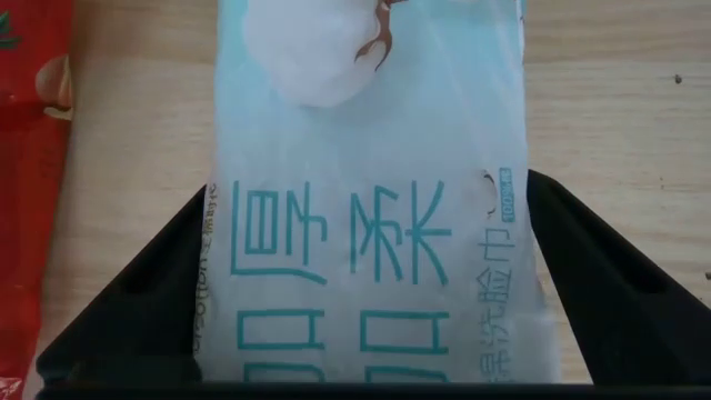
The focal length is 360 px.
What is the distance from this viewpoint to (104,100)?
17.3 centimetres

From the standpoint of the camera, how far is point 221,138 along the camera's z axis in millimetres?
98

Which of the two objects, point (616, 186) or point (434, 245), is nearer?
point (434, 245)

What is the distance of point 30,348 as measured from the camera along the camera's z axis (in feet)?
0.45

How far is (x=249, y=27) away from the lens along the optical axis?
0.342 feet

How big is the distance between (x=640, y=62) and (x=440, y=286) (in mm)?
160

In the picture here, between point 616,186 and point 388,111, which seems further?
point 616,186

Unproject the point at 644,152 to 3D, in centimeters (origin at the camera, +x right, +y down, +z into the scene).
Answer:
(12.9, -2.1, 16.0)

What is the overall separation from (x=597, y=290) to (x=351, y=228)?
5.8 cm

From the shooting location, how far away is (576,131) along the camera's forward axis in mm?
163

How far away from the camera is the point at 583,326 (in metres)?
0.09

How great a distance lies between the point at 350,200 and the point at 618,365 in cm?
6.8

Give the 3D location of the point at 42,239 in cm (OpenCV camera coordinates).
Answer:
(-13.1, 1.7, 15.1)

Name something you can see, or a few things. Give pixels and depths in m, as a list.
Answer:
- tissue pack (367,222): 0.092 m

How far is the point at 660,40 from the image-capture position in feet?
0.55

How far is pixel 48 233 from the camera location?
0.15 meters

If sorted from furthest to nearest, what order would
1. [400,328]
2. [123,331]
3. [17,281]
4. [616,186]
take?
[616,186] → [17,281] → [400,328] → [123,331]

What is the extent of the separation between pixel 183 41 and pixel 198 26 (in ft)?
0.03
